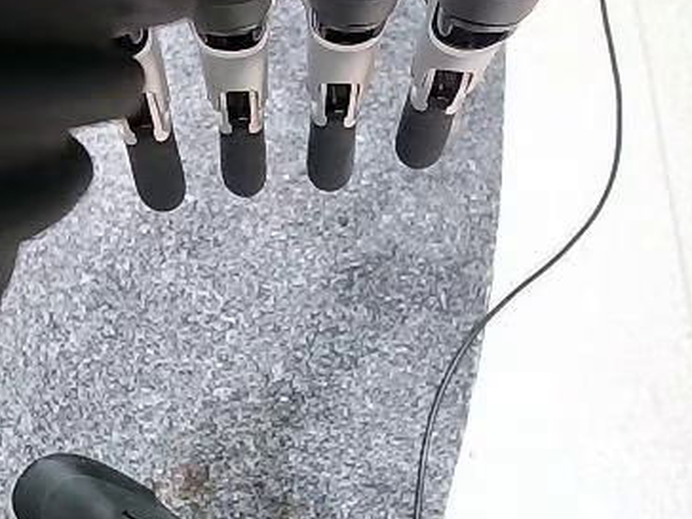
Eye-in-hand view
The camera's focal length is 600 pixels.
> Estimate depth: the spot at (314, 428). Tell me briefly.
The depth of the spot at (314, 428) is 0.525 m.
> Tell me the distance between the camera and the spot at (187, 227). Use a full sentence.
The estimated depth of the spot at (187, 227) from the camera is 0.549 m.
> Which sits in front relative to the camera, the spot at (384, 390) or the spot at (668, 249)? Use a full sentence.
Between the spot at (668, 249) and the spot at (384, 390), the nearer to the camera turns out to be the spot at (384, 390).
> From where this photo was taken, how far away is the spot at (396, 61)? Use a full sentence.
The spot at (396, 61) lies at roughly 0.671 m from the camera.
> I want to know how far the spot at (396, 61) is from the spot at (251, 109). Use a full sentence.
The distance from the spot at (396, 61) to the spot at (251, 109) is 0.554 m.
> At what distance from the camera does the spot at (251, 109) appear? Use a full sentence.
By my estimate, the spot at (251, 109) is 0.149 m from the camera.
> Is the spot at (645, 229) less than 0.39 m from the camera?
No.
